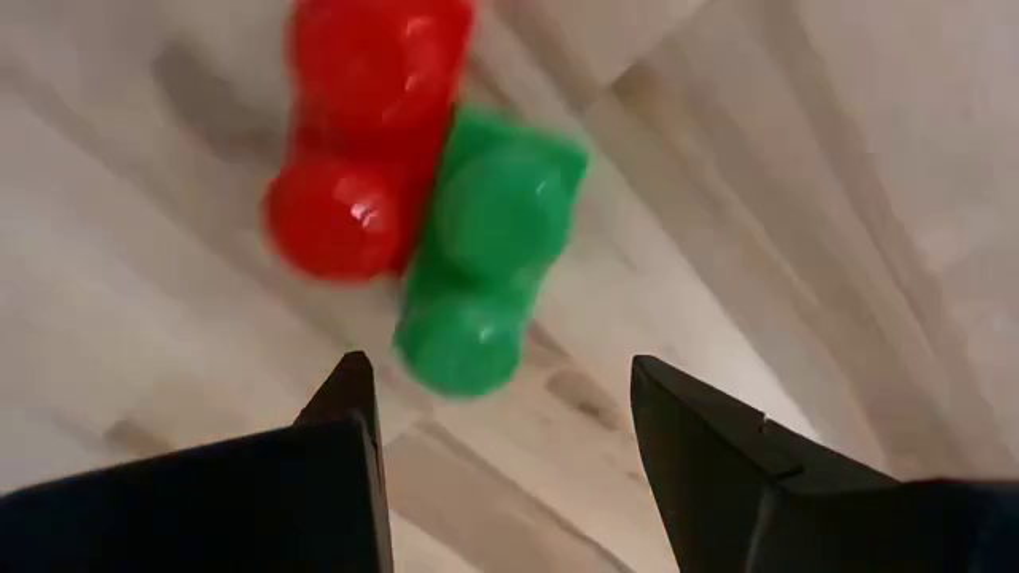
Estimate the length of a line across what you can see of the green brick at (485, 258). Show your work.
True span ≈ 2.8 cm
Edge pixels: (422, 239), (545, 276)
Span in the image = √((545 - 422)² + (276 - 239)²) = 128 px
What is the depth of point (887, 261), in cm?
14.9
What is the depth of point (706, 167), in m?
0.135
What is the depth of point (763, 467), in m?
0.061
